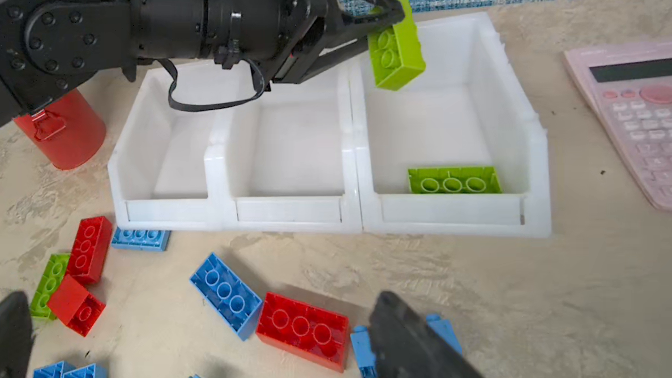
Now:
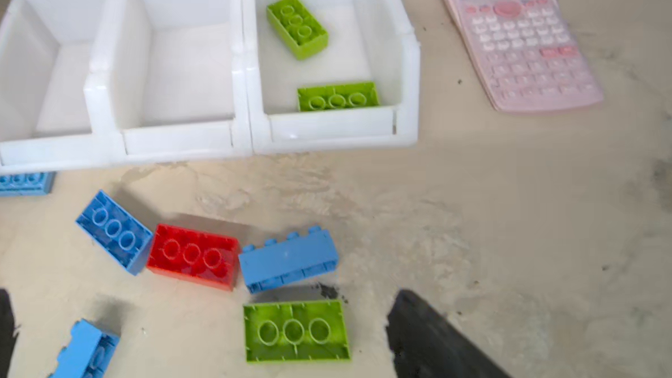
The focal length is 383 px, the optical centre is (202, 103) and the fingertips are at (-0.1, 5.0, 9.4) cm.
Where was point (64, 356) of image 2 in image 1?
out of view
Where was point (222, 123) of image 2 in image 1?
[332, 199]
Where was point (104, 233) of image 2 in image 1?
[215, 294]
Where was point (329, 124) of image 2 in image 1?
[445, 208]
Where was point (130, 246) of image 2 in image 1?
[240, 310]
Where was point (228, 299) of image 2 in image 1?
out of view
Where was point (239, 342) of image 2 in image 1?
out of view
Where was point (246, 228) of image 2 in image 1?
[356, 308]
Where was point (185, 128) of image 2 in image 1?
[294, 200]
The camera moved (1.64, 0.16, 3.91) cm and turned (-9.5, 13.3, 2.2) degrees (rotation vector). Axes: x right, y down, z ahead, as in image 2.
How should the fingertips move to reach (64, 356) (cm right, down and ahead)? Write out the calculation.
In image 1: out of view, so can't triangulate
Depth ≈ 25.2 cm
Right of the camera ≈ -9.1 cm
Down from the camera ≈ 15.6 cm
From the fingertips = (right, down, depth) - fingertips = (-9.1, 15.6, 25.2) - (-0.1, 5.0, 9.4) = (-9.0, 10.6, 15.8) cm
Between the fingers? no
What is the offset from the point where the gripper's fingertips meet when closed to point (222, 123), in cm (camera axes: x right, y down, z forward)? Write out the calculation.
In image 1: (332, 199)
Lens distortion: small
With the camera's turn undone = (332, 199) rotated by (9.5, -13.3, -2.2) degrees = (238, 127)
Disparity in x = 238 - 222 = 16 px
Pixels from centre = 238 - 202 = 36 px
Depth = (focal length * move right - pixels from centre * move ahead) / disparity = (383 * 1.64 - 36 * 3.91) / 16 = (628.12 - 140.76) / 16 = 487.36 / 16 = 30.5 cm
Right of the camera = (x - centre x) * depth / focal length = (222 - 202) * 30.5 / 383 = 1.6 cm
Down from the camera = (y - centre y) * depth / focal length = (123 - 103) * 30.5 / 383 = 1.6 cm
From the fingertips = (right, down, depth) - fingertips = (1.6, 1.6, 30.5) - (-0.1, 5.0, 9.4) = (1.7, -3.4, 21.1) cm
Between the fingers? no
